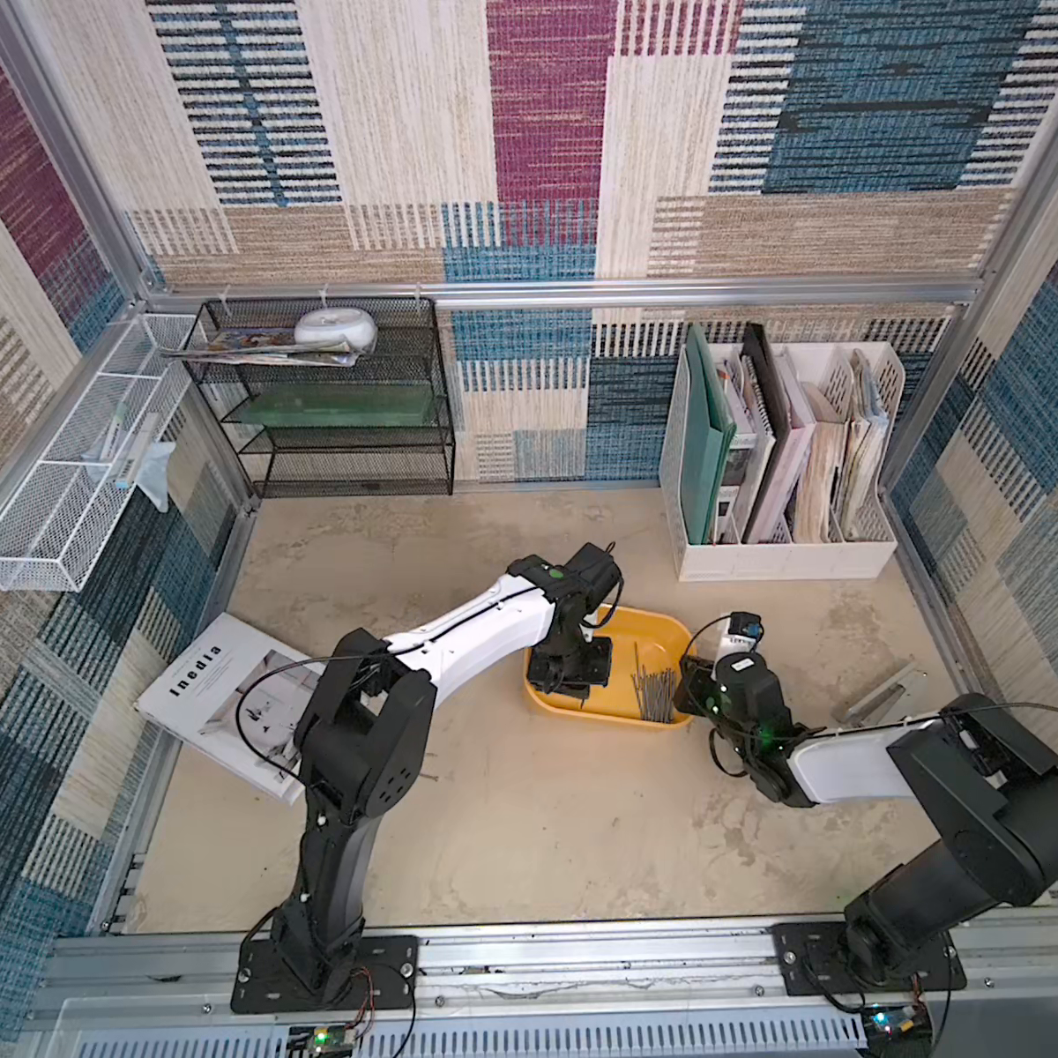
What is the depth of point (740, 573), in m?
1.07
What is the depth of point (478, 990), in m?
0.74
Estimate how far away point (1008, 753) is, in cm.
49.3
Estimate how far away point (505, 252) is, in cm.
92.6
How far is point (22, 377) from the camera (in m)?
0.74
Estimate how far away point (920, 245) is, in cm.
92.6
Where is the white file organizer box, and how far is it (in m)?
(778, 459), 0.902 m
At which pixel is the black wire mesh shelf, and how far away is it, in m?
(323, 397), 1.096 m
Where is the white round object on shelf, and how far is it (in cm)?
(336, 325), 91.0 cm
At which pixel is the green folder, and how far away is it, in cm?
(711, 425), 86.8 cm
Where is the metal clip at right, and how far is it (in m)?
(905, 690), 0.941 m
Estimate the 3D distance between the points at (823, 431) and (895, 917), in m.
0.64
